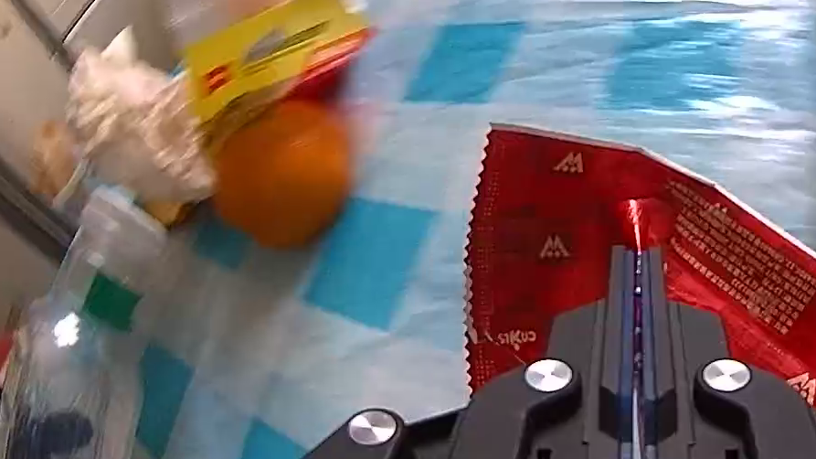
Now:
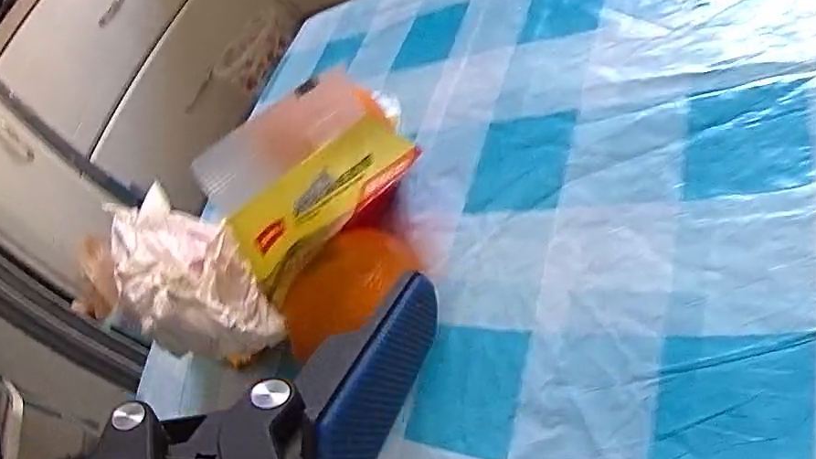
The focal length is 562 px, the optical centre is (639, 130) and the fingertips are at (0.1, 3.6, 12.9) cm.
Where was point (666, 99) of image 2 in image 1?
[609, 21]
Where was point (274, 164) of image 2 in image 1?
[234, 11]
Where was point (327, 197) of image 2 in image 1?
[276, 53]
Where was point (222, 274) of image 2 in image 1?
[167, 123]
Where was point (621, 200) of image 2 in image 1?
[546, 102]
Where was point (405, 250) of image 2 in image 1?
[340, 127]
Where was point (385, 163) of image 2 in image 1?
[336, 35]
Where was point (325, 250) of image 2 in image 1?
[266, 111]
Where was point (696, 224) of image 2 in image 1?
[611, 130]
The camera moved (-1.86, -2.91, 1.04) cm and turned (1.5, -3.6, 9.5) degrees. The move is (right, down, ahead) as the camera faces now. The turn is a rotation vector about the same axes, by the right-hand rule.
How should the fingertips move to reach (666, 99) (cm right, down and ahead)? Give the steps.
In image 1: (609, 21)
Lens distortion: small
Without the rotation = (609, 21) rotated by (-1.5, 3.6, -9.5) degrees = (628, 40)
Parallax in y = 40 − 99 = -59 px
Pixels from centre = 40 − 130 = -90 px
Depth = (focal length × move down − pixels from centre × move ahead) ÷ parallax = (562 × (-2.91) − (-90) × 1.04) ÷ (-59) = (-1635.42 − (-93.6)) ÷ (-59) = -1541.82 ÷ (-59) = 26.1 cm
Right of the camera = (x − centre x) × depth ÷ focal length = (666 − 639) × 26.1 ÷ 562 = 1.3 cm
Down from the camera = (y − centre y) × depth ÷ focal length = (99 − 130) × 26.1 ÷ 562 = -1.4 cm
From the fingertips = (right, down, depth) − fingertips = (1.3, -1.4, 26.1) − (0.1, 3.6, 12.9) = (1.2, -5.0, 13.2) cm
Between the fingers? no
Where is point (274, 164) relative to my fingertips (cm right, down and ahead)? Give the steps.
In image 1: (234, 11)
Lens distortion: too large to triangulate
Depth ≈ 18.1 cm
Right of the camera ≈ -13.9 cm
Down from the camera ≈ 1.3 cm
From the fingertips = (right, down, depth) − fingertips = (-13.9, 1.3, 18.1) − (0.1, 3.6, 12.9) = (-14.0, -2.3, 5.2) cm
Between the fingers? no
